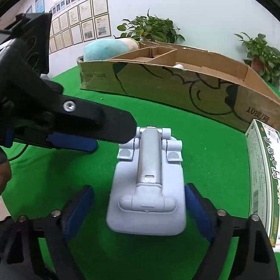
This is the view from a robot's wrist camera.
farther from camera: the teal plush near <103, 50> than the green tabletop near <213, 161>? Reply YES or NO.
YES

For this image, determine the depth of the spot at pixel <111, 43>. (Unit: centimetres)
around 23 cm

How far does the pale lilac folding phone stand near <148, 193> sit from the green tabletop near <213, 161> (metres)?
around 0.10 m

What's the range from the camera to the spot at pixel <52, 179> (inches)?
around 5 in

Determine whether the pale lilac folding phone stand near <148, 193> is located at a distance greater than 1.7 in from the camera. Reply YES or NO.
YES

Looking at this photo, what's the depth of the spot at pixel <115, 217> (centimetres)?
around 9 cm

